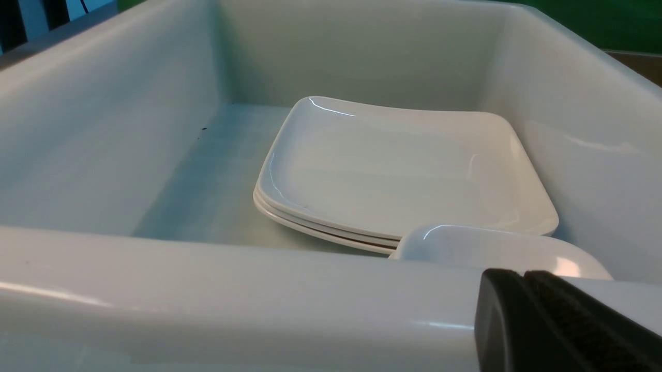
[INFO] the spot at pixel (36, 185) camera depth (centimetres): 26.9
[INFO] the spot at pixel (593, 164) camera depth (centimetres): 34.7
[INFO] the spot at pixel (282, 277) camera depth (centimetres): 14.5
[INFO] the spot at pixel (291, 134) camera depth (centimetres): 47.0
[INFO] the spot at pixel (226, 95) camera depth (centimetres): 58.2
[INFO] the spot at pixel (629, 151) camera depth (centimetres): 30.7
